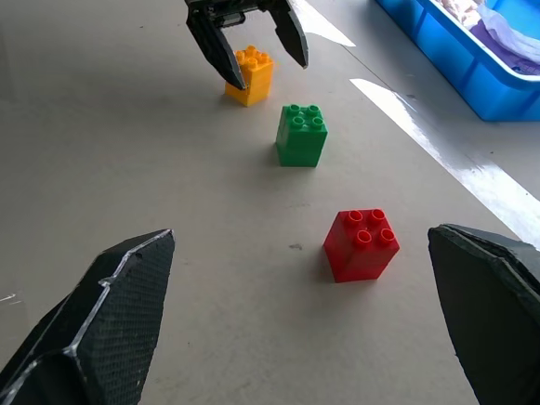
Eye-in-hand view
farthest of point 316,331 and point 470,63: point 470,63
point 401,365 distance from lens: 0.198 metres
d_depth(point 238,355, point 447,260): 0.102 metres
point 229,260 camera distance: 0.229 metres
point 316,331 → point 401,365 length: 0.049 metres
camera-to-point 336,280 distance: 0.228 metres
